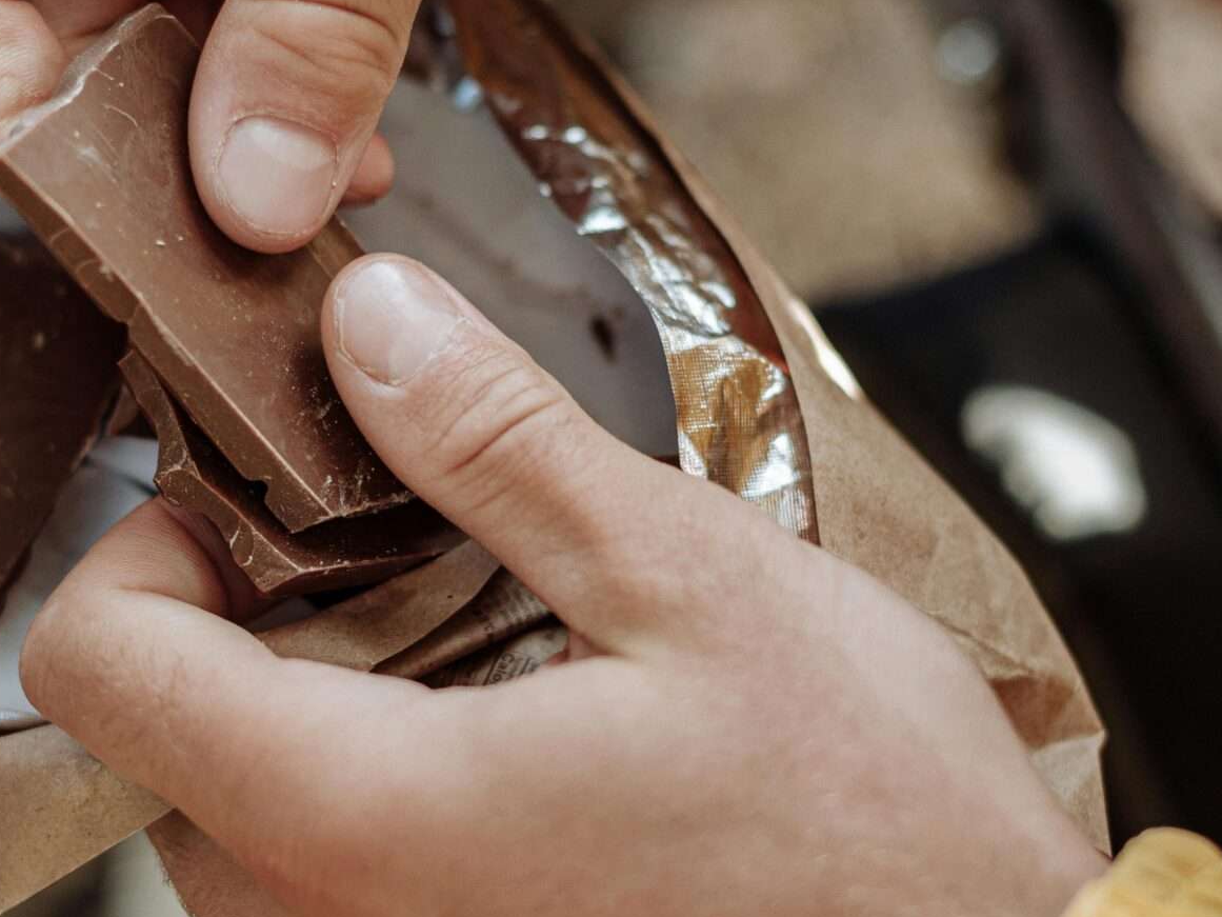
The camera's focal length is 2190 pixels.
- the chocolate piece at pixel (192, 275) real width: 3.0cm.
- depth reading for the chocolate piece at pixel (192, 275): 26.8cm.
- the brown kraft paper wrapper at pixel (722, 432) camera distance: 28.2cm.
